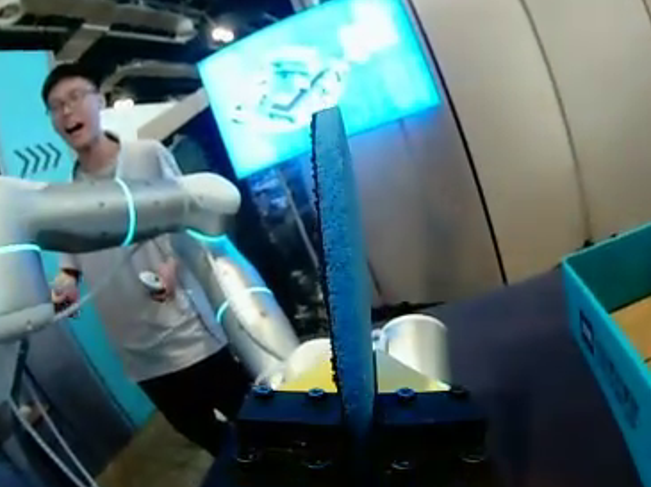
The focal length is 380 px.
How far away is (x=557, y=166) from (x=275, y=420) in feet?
6.919

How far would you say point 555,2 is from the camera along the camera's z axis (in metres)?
1.425

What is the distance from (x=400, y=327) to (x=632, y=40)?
2.194m

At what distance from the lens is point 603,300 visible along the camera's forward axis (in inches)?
19.63

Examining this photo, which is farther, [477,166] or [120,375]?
[120,375]

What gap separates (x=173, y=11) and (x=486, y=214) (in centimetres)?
511.1

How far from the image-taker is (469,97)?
160.9cm

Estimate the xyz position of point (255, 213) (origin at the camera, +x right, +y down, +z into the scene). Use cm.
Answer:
(-43.0, -18.3, 228.9)

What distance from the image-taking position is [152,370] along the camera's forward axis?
3.396ft

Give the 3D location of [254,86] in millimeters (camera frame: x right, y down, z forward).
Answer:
(-353, -739, 1663)

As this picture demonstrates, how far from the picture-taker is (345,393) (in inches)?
3.37

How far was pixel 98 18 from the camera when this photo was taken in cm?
344.7

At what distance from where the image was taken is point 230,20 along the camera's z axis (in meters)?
5.199

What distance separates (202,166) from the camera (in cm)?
229.0

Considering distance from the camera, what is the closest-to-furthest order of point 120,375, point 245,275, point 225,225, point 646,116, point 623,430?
point 623,430 < point 245,275 < point 225,225 < point 646,116 < point 120,375

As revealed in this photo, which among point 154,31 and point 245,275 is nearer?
point 245,275

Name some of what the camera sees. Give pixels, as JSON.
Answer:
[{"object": "insole", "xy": [339, 293]}]

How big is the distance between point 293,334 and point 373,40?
1.419m
